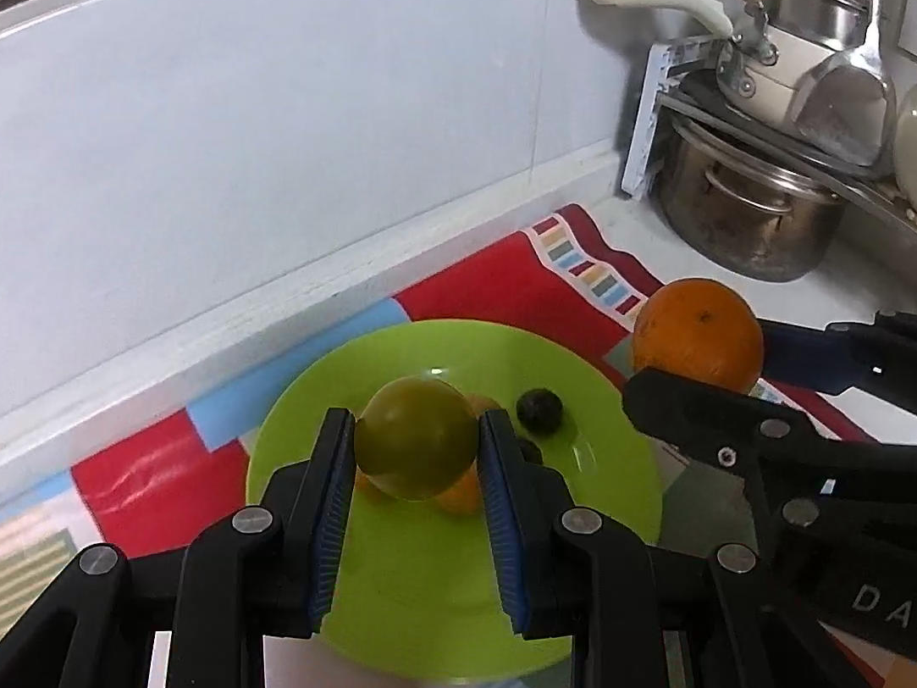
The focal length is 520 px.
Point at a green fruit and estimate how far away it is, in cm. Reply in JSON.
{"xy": [417, 449], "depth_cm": 10.8}
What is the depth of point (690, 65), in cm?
41.4
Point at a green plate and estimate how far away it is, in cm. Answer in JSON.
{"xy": [616, 479], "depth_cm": 25.3}
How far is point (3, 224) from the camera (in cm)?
18.0
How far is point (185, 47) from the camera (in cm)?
19.9
